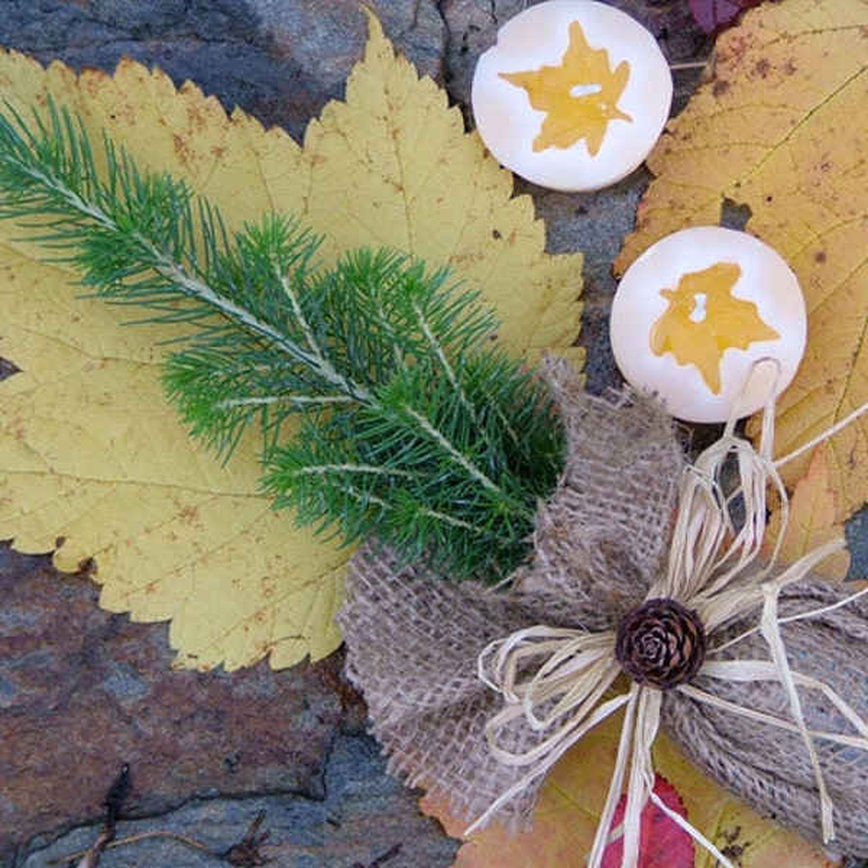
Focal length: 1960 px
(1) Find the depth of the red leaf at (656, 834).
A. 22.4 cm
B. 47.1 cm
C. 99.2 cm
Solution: B. 47.1 cm
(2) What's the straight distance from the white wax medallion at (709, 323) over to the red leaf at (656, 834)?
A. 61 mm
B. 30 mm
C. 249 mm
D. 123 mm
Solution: D. 123 mm
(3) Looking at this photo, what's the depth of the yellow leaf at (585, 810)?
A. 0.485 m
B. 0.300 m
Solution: A. 0.485 m
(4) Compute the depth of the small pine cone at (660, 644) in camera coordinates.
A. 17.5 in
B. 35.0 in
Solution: A. 17.5 in
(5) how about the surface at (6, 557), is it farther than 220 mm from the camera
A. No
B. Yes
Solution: B. Yes
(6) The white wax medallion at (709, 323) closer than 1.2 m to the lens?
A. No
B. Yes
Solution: B. Yes
